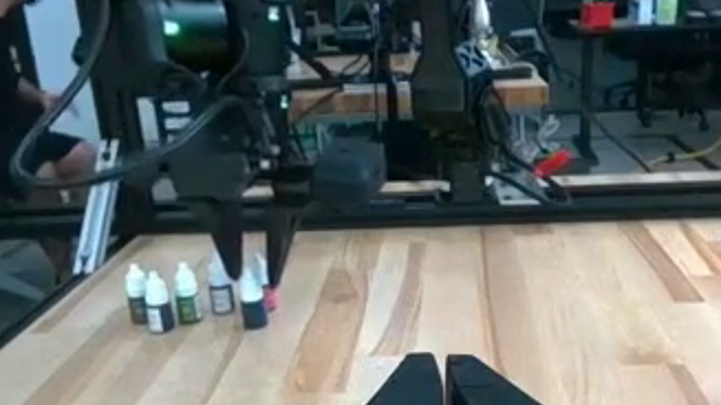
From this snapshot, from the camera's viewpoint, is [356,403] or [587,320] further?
[587,320]

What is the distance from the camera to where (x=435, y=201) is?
31.55 inches

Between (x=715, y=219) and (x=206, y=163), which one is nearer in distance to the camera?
(x=206, y=163)

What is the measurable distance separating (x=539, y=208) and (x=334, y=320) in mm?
296

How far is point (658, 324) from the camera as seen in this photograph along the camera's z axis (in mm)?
511

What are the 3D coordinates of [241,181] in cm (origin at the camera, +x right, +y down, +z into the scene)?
(-7.4, -1.2, 45.5)

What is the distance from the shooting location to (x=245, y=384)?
470mm

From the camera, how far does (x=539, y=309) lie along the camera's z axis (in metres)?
0.551

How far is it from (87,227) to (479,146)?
40.8cm

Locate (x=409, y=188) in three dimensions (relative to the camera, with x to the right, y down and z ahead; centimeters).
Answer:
(5.6, -1.5, 83.0)

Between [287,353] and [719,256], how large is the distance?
15.53 inches

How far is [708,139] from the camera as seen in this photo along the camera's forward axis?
4.418 m

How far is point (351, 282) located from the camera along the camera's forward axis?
2.069ft

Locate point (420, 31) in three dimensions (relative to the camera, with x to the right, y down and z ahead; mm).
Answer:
(58, -163, 711)

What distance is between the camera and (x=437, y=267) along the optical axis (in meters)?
0.652

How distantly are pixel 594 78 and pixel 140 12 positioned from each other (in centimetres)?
438.3

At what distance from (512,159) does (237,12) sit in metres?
0.369

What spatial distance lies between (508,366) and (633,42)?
4352 mm

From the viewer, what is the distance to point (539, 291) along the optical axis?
0.585m

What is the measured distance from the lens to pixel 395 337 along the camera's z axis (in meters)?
0.519

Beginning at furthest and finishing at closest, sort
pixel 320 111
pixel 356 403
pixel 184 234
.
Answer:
pixel 320 111 > pixel 184 234 > pixel 356 403

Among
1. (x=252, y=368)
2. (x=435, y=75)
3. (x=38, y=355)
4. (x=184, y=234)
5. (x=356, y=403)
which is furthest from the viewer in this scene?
(x=184, y=234)
